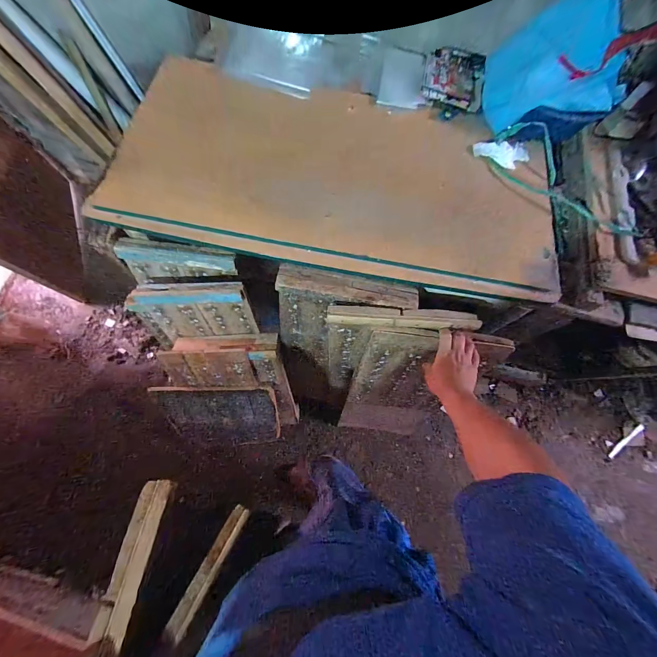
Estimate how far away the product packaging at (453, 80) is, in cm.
78.9
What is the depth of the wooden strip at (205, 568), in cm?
43.2
